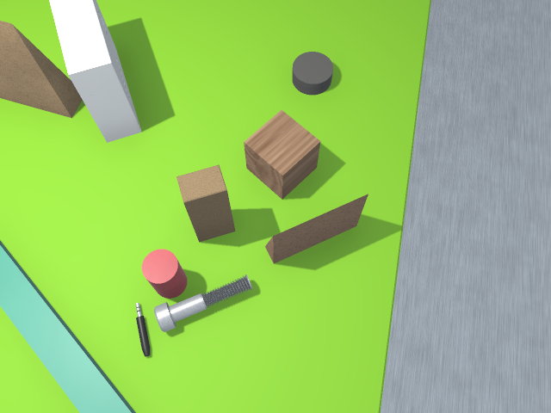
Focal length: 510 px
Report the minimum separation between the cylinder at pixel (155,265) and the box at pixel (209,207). Approximately 3 cm.
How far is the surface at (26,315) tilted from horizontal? Approximately 0 deg.
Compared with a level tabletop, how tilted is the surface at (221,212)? Approximately 90 deg.
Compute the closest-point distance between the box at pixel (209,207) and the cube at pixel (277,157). Approximately 5 cm.
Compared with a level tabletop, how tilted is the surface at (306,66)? Approximately 0 deg.
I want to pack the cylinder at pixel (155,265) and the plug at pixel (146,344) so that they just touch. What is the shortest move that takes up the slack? Approximately 2 cm.
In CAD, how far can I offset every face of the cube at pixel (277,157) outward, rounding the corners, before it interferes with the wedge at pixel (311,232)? Approximately 4 cm.
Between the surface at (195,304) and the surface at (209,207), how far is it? Approximately 9 cm.
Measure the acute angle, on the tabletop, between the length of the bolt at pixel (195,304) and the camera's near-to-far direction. Approximately 67 deg.
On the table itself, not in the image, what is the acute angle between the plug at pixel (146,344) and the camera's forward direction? Approximately 16 deg.
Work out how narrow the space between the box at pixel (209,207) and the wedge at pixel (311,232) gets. Approximately 3 cm.
